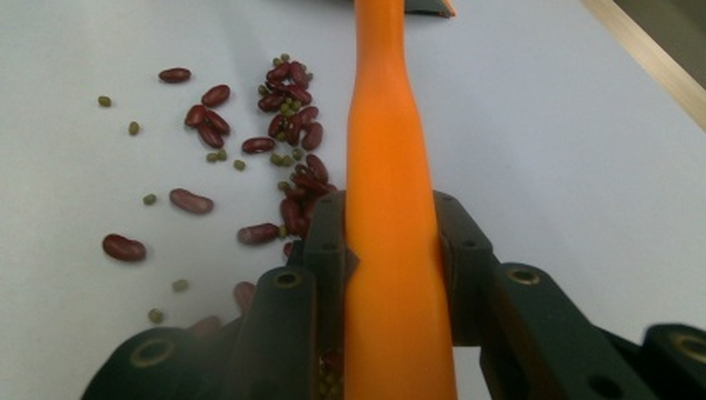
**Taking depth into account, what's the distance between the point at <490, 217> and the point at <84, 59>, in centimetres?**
approximately 21.3cm

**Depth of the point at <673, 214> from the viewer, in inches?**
approximately 8.0in

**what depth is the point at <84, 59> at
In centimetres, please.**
approximately 17.5cm

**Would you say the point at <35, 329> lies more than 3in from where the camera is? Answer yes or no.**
yes

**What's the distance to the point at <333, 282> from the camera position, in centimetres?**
approximately 7.6cm

